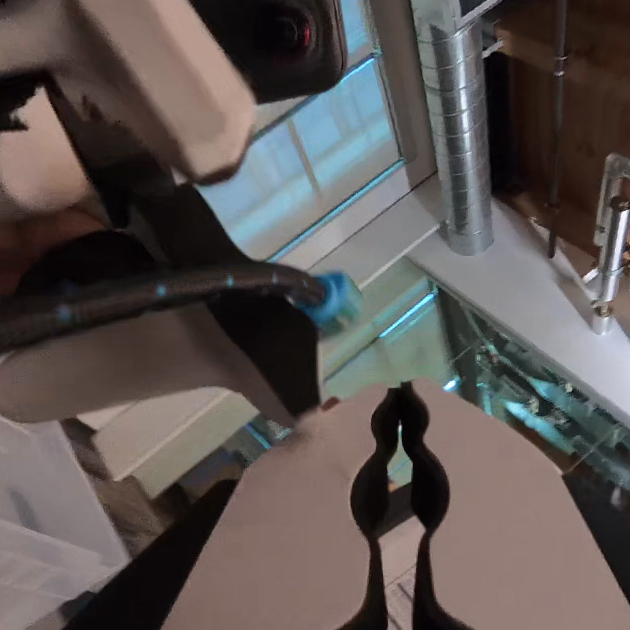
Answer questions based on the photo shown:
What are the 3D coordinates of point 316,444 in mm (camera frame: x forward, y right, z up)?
(103, 1, -25)

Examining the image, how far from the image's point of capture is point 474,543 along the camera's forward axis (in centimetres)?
7.4

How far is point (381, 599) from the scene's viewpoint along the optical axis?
0.069 metres

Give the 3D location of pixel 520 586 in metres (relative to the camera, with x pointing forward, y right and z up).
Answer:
(0.066, 0.028, -0.037)

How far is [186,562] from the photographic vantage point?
3.08 inches

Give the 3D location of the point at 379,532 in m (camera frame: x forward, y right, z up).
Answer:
(0.537, 0.068, -0.228)

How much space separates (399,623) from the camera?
1.525ft

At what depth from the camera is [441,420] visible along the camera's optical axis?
0.347 feet

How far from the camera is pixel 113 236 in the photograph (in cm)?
15.5

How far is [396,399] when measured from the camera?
118 millimetres

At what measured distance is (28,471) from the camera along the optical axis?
57.7 cm

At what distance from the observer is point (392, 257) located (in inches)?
150.53
